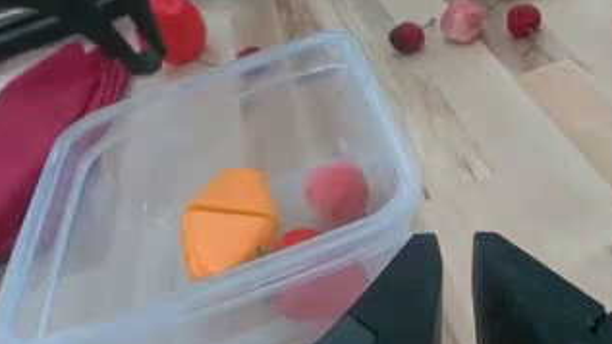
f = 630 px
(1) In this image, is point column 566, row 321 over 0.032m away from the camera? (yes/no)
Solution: yes
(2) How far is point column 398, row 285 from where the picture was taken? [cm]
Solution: 8.2
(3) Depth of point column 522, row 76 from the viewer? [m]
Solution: 0.375
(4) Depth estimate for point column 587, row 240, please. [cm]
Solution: 26.5
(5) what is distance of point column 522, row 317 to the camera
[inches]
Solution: 3.0
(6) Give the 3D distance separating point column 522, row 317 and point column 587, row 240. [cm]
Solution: 21.3
